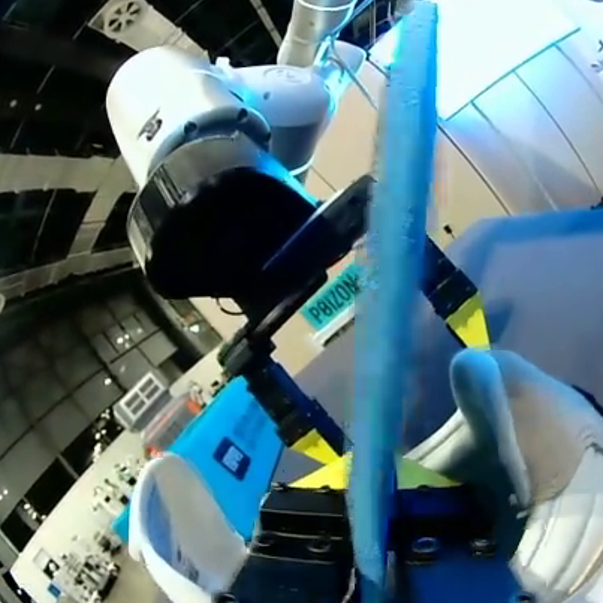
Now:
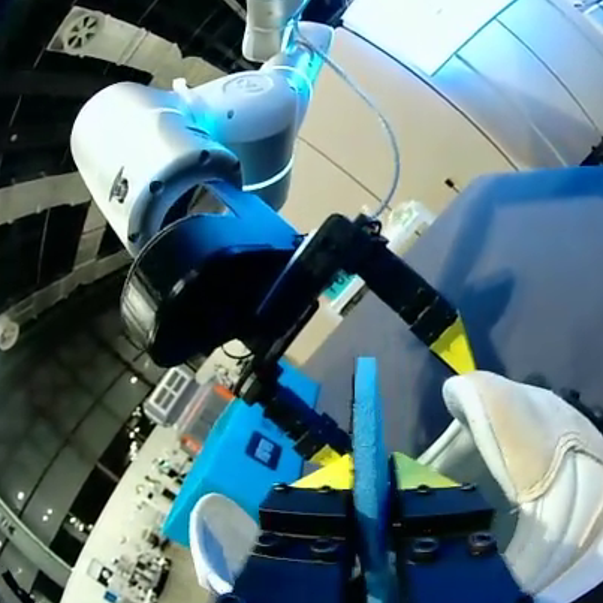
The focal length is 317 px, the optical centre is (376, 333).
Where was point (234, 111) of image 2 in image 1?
[270, 94]
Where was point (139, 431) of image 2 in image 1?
[106, 434]
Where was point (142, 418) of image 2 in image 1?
[110, 421]
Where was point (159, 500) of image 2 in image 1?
[115, 505]
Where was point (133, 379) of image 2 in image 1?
[107, 380]
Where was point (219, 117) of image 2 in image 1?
[255, 96]
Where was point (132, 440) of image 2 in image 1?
[97, 441]
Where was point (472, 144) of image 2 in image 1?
[475, 193]
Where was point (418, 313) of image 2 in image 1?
[437, 284]
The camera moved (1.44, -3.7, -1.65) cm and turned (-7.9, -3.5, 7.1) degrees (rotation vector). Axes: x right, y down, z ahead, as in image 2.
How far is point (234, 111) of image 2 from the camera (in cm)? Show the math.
Match in image 1: (270, 94)
Lens distortion: too large to triangulate
Depth ≈ 19.5 cm
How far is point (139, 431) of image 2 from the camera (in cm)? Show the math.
Match in image 1: (106, 434)
Lens distortion: too large to triangulate
Depth ≈ 573.3 cm
